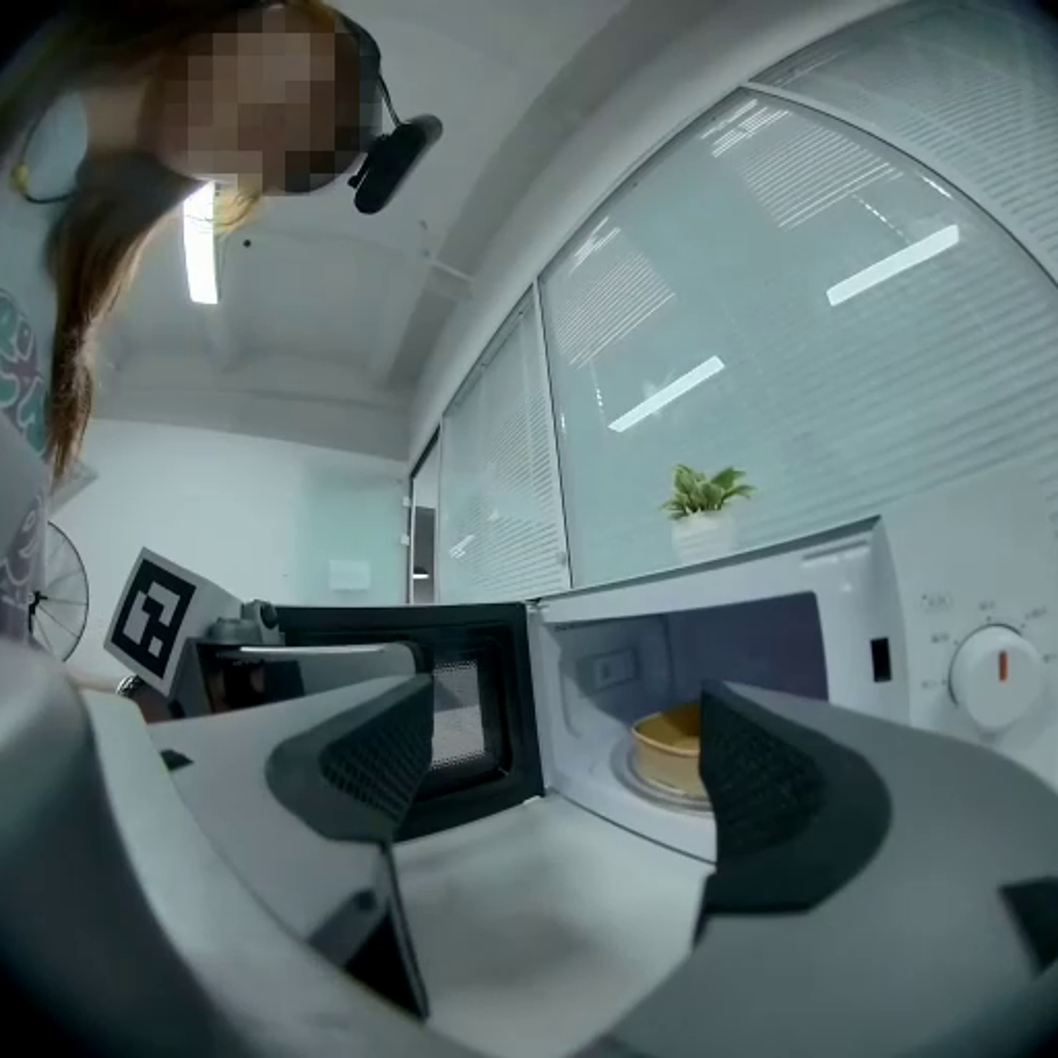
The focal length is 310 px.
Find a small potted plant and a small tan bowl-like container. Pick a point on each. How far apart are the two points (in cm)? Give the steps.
Small potted plant: pixel (703, 527), depth ≈ 24.5 cm
Small tan bowl-like container: pixel (670, 761), depth ≈ 22.9 cm
Gap in the image plane ≈ 20.7 cm
Depth gap = 24.5 - 22.9 = 1.6 cm
Straight-line distance = √(gap in the image plane² + depth gap²) = √(20.7² + 1.6²) = 20.8 cm
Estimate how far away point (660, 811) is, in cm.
20.7
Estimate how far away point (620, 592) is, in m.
0.263
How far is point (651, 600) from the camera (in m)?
0.239
